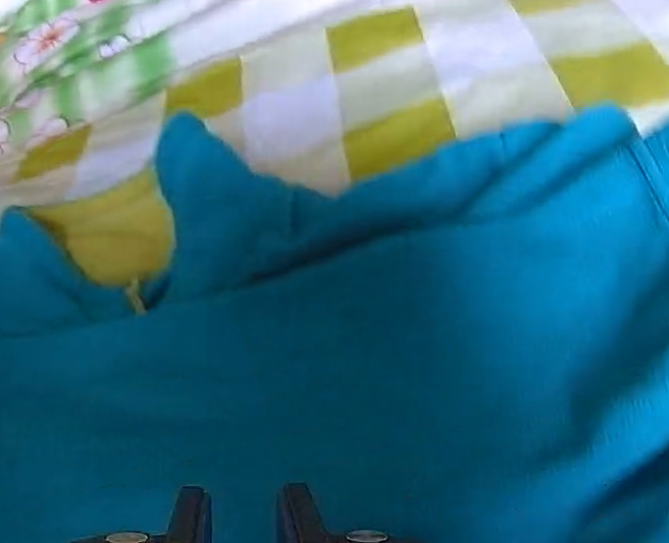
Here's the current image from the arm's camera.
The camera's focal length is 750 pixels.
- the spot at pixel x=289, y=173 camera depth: 0.386 m
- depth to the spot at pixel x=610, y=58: 0.351 m
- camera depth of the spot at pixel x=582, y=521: 0.181 m
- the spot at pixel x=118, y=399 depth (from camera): 0.258 m
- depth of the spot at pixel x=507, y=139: 0.296 m
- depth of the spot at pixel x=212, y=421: 0.241 m
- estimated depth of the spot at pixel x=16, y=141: 0.521 m
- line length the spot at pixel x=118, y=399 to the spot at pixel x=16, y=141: 0.338 m
